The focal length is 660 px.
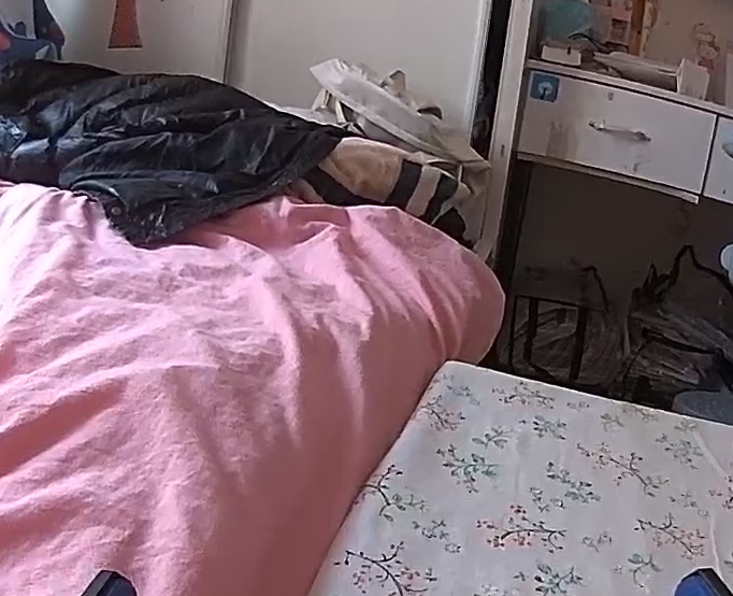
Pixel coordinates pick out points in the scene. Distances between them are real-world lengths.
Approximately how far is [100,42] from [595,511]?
1564mm

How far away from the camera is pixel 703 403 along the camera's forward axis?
121.9 cm

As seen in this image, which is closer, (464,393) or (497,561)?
(497,561)

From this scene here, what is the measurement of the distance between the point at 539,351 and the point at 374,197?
0.870m

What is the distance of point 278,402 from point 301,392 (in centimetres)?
2.3

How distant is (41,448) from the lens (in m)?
0.320

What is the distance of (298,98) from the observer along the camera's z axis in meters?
1.424

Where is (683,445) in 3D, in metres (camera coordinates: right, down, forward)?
(0.282, 0.125, 0.532)

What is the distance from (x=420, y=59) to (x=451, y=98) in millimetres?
107

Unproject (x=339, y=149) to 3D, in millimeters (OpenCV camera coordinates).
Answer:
(-41, -217, 950)

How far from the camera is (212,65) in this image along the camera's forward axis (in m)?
1.442

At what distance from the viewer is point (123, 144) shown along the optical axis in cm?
92.0

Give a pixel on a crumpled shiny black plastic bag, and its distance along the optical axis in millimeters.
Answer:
(128, 135), 931 millimeters

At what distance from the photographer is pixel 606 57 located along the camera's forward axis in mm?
1346

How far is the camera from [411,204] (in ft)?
3.183

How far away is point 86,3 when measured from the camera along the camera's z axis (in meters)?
1.470

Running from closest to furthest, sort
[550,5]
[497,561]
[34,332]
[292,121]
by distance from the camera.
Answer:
[497,561] < [34,332] < [292,121] < [550,5]

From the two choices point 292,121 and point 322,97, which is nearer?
point 292,121
